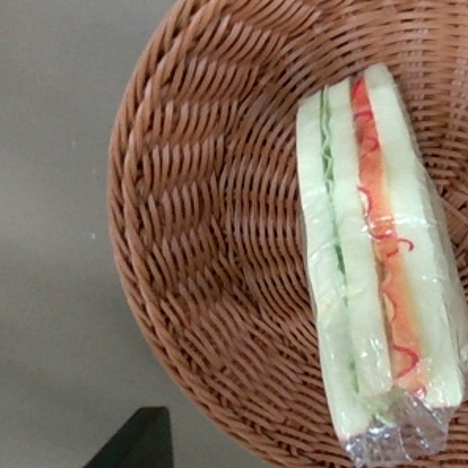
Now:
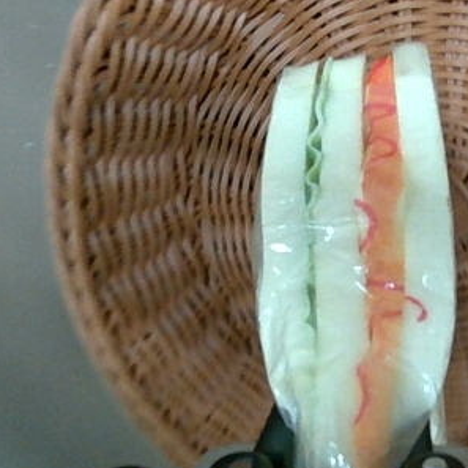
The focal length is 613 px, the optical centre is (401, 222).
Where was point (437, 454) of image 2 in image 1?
on the gripper
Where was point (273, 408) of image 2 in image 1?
on the gripper
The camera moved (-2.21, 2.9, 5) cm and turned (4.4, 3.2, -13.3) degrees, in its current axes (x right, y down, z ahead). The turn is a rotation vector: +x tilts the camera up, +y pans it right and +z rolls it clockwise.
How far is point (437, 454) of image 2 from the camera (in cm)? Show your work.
Match in image 1: it moves with the camera, so can't triangulate
Estimated depth ≈ 12.0 cm
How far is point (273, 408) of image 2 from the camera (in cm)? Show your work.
Match in image 1: it moves with the camera, so can't triangulate
Estimated depth ≈ 14.1 cm
